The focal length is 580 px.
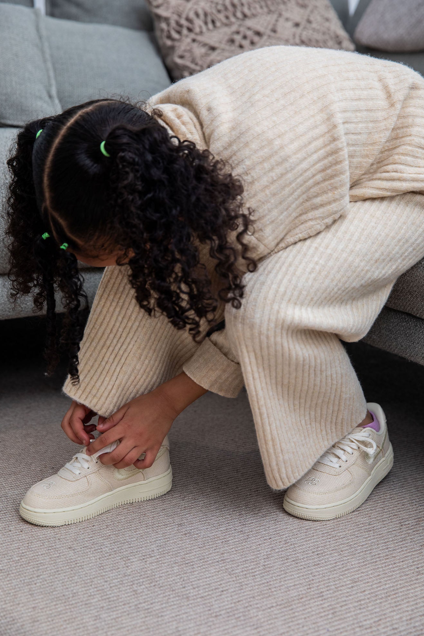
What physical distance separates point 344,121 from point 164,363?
42 cm

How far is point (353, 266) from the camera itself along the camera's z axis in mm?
756

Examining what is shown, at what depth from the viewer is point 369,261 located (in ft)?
2.51

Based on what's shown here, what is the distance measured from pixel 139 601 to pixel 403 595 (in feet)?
0.99

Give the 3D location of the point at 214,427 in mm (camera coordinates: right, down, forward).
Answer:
(4, 203, 1081)

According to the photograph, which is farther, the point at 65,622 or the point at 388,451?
the point at 388,451

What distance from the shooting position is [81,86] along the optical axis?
1398 mm

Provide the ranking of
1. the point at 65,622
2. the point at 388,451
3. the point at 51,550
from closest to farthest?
the point at 65,622
the point at 51,550
the point at 388,451

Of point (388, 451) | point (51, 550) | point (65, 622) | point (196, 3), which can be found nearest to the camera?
point (65, 622)

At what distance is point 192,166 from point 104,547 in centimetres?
48

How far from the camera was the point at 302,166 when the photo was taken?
731 millimetres

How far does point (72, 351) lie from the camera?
0.78m

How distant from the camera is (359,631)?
2.03ft

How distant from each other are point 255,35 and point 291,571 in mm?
1258

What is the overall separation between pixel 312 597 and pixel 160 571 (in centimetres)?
18

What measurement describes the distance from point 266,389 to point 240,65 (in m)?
0.43

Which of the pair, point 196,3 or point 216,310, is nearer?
point 216,310

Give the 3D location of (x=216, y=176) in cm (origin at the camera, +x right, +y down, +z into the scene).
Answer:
(0, -16, 67)

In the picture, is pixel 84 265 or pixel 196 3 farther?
pixel 196 3

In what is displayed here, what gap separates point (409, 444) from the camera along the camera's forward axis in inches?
40.1

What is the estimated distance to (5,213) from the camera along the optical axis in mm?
939

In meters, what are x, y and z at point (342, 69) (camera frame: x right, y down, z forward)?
(0.18, -0.34, 0.80)

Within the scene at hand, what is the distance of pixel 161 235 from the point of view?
25.4 inches
